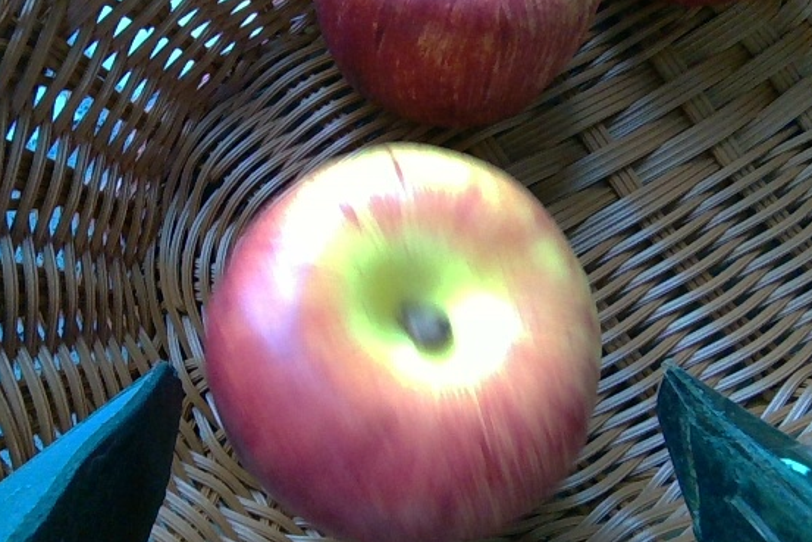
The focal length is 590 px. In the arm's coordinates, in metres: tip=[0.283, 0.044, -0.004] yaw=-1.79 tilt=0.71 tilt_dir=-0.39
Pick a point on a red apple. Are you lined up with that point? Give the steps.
Red apple: at (401, 325)
Where the gripper would land, going straight down: (411, 383)
Error right in the image ≈ -0.004 m
Error up in the image ≈ 0.009 m
Image right, in the arm's axes = (cos(yaw), sin(yaw)) = (cos(-1.79), sin(-1.79)) = (-0.217, -0.976)
Image up, in the arm's axes = (-sin(yaw), cos(yaw)) = (0.976, -0.217)
Move = error right × image right + error up × image up = -0.004 × (-0.217, -0.976) + 0.009 × (0.976, -0.217) = (0.010, 0.002) m
Target = tip + move = (0.283, 0.044) + (0.010, 0.002) = (0.293, 0.046) m
Distance to move = √(0.010² + 0.002²) = 0.010 m
Lined up (within 0.02 m)? 0.010 < 0.02, so yes
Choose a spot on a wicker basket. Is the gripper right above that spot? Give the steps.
Wicker basket: at (121, 80)
Where the gripper would land, going straight down: (411, 383)
Error right in the image ≈ -0.066 m
Error up in the image ≈ 0.075 m
Image right, in the arm's axes = (cos(yaw), sin(yaw)) = (cos(-1.79), sin(-1.79)) = (-0.217, -0.976)
Image up, in the arm's axes = (-sin(yaw), cos(yaw)) = (0.976, -0.217)
Move = error right × image right + error up × image up = -0.066 × (-0.217, -0.976) + 0.075 × (0.976, -0.217) = (0.088, 0.048) m
Target = tip + move = (0.283, 0.044) + (0.088, 0.048) = (0.371, 0.092) m
Distance to move = √(0.088² + 0.048²) = 0.100 m
Lined up (within 0.02 m)? 0.100 ≥ 0.02, so no
